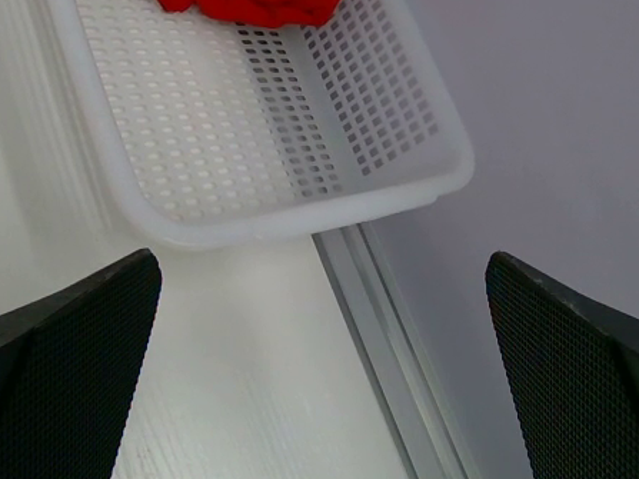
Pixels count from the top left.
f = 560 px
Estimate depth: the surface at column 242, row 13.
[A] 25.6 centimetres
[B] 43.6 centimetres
[B] 43.6 centimetres
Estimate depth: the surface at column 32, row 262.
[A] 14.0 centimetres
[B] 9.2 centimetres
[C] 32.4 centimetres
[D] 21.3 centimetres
[C] 32.4 centimetres
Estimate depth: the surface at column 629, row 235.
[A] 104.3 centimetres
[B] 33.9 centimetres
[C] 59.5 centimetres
[B] 33.9 centimetres
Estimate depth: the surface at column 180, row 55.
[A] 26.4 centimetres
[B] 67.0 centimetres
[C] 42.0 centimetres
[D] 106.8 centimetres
[C] 42.0 centimetres
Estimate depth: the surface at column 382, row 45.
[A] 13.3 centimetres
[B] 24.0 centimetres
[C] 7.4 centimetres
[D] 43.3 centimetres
[D] 43.3 centimetres
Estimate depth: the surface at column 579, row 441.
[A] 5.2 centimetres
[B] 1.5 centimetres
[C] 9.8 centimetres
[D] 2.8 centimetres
[C] 9.8 centimetres
